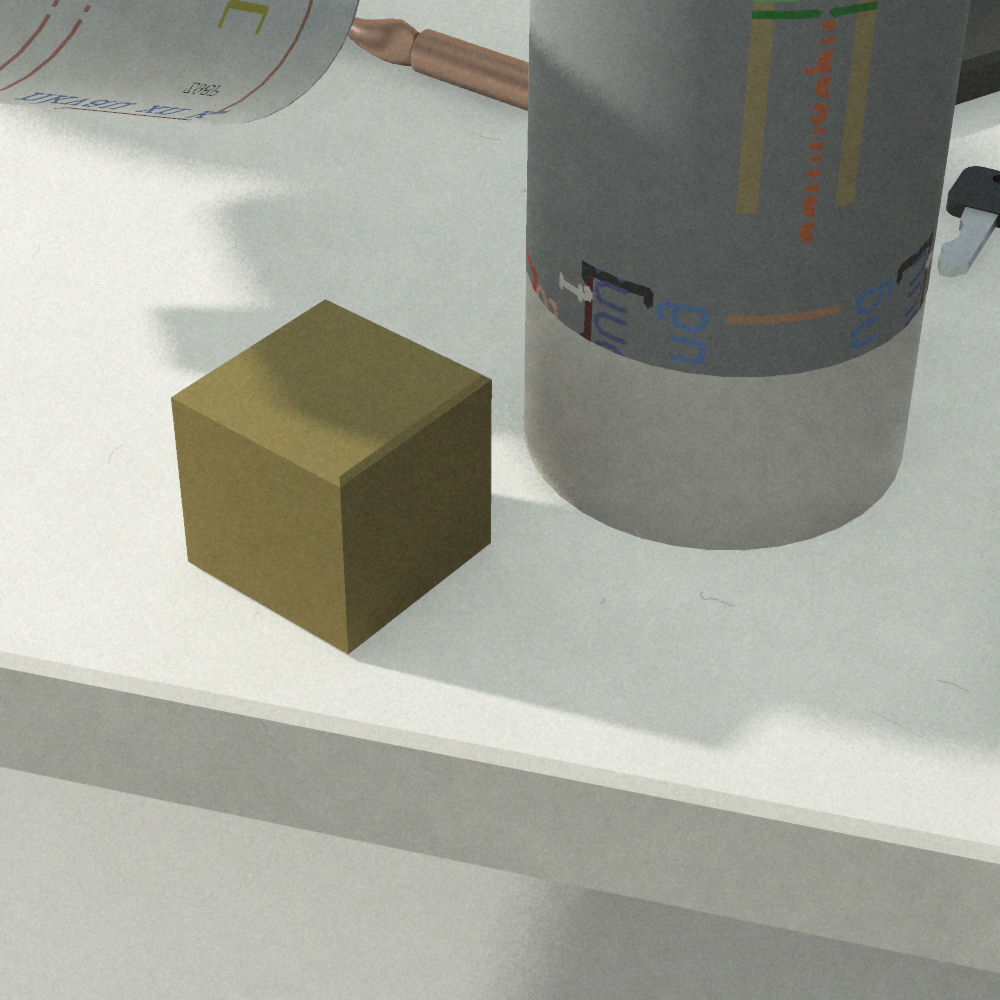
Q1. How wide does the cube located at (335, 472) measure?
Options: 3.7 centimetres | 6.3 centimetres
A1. 6.3 centimetres

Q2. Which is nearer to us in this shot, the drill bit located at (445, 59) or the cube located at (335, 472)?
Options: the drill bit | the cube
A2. the cube

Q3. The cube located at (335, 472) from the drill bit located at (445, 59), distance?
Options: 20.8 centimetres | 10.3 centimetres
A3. 20.8 centimetres

